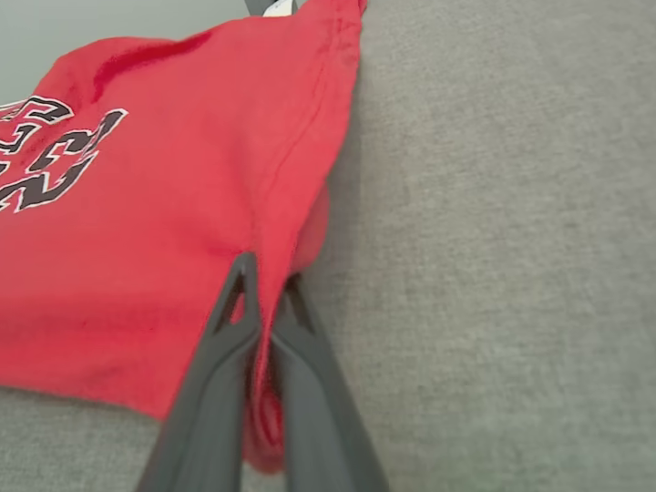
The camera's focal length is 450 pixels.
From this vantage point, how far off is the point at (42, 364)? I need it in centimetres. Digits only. 14.5
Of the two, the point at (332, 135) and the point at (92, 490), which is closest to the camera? point at (92, 490)
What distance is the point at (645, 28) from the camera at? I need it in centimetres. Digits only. 19.0
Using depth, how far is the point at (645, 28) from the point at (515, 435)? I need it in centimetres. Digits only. 17.6
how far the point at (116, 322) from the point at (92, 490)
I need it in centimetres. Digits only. 5.1
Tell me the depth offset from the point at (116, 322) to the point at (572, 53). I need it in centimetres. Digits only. 4.5
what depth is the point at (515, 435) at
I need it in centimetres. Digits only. 10.8
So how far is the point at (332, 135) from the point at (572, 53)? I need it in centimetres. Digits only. 10.8
